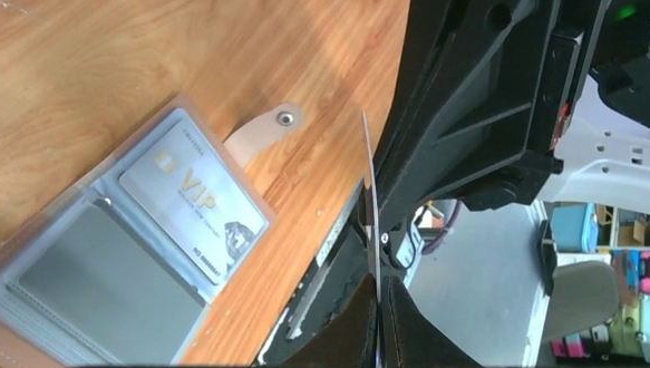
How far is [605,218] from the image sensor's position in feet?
13.31

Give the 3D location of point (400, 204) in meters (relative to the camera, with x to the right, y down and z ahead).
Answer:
(0.027, 0.007, 0.170)

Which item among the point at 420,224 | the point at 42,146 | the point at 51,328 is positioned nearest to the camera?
the point at 51,328

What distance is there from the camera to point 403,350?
81 mm

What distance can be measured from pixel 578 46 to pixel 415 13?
0.06 m

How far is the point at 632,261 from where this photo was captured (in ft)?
12.29

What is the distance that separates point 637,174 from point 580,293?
1.44 m

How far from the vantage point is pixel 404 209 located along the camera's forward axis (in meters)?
0.17

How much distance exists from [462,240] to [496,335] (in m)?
0.19

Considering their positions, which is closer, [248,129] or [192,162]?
[192,162]

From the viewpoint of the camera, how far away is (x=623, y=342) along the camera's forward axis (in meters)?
3.58

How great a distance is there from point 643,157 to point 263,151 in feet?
0.96

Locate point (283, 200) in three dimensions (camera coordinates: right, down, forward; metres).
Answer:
(-0.029, 0.012, 0.360)

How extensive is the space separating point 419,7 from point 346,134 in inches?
9.96

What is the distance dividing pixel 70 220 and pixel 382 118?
30.0 centimetres

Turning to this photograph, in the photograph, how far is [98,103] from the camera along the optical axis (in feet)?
0.87

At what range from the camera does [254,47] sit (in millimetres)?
348

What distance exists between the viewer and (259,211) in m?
0.33

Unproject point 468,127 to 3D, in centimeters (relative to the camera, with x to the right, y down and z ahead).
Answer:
(5.3, -2.1, 17.5)

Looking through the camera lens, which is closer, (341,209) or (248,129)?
(248,129)

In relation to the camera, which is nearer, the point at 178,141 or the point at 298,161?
the point at 178,141

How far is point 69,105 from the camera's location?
9.99 inches

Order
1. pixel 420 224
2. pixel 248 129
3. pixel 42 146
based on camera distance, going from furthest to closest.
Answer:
pixel 420 224 → pixel 248 129 → pixel 42 146
